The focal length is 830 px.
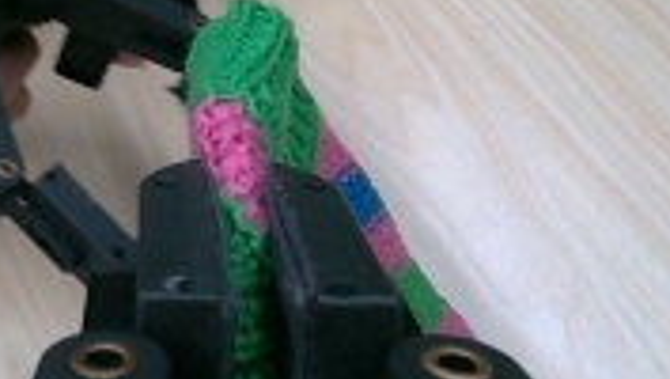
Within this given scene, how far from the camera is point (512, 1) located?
371mm

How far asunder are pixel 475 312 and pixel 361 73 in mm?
113

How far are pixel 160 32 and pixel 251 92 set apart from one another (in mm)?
119

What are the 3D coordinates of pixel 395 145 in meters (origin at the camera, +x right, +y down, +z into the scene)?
(0.022, -0.017, 0.333)

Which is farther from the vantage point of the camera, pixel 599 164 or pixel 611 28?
pixel 611 28

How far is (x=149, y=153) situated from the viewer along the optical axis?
335 mm

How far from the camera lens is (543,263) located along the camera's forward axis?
30.4 centimetres

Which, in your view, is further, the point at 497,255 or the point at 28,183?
the point at 497,255

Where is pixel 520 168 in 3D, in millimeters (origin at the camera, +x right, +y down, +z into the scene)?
(65, -8, 325)

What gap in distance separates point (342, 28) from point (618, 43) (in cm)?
10.8

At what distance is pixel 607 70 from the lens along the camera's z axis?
1.144 feet

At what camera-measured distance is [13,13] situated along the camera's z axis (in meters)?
0.229

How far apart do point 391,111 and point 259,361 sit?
25.9cm

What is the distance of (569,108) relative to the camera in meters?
0.339

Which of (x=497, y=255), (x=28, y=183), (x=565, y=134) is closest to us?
(x=28, y=183)

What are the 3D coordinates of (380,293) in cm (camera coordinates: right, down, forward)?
(0.4, 1.0, 7.9)

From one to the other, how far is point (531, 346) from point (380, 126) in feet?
0.332

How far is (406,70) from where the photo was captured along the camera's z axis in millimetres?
353

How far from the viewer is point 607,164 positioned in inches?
12.78

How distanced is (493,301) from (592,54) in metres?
0.117

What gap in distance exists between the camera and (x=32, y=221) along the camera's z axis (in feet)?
0.674

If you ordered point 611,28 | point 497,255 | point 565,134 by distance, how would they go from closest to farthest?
1. point 497,255
2. point 565,134
3. point 611,28
